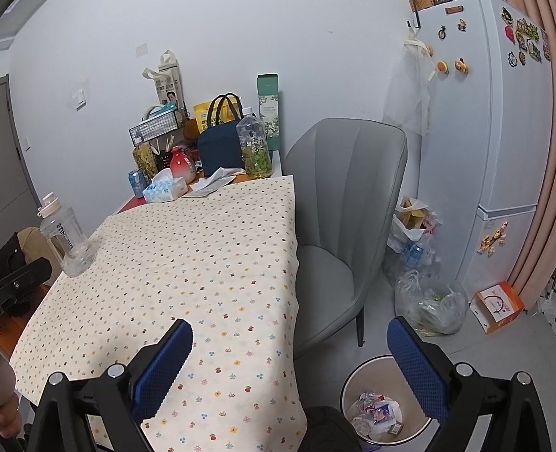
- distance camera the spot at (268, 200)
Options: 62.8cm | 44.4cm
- 62.8cm
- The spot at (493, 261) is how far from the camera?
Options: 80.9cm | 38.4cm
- 80.9cm
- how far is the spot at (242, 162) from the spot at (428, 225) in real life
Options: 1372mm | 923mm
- 923mm
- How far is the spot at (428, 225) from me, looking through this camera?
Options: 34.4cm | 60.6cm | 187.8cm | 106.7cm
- 106.7cm
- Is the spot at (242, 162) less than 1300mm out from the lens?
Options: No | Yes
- Yes
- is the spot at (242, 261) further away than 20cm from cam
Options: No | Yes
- Yes
